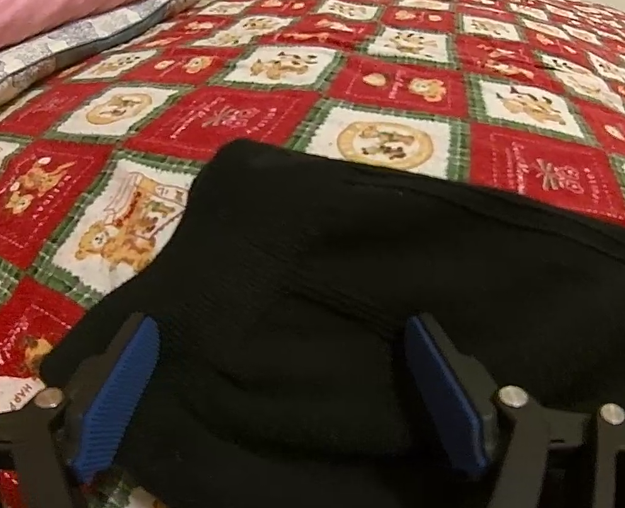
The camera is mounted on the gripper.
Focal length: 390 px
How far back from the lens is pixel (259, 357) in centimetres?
around 10.8 cm
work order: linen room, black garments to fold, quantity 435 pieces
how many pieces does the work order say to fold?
435 pieces
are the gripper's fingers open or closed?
open, spread apart
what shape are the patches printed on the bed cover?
squares
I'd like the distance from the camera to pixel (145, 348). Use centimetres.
around 9.4 cm
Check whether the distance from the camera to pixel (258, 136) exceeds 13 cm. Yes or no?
yes
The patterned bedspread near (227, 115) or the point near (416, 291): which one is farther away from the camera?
the patterned bedspread
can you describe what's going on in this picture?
a piece of black fabric, maybe clothing, is lying on a bed between the two blue-padded fingers of a gripper. the bed has a red, white and green patchwork-style cover with teddy bears on it. something pink and some pale patterned fabric show in the top left corner.
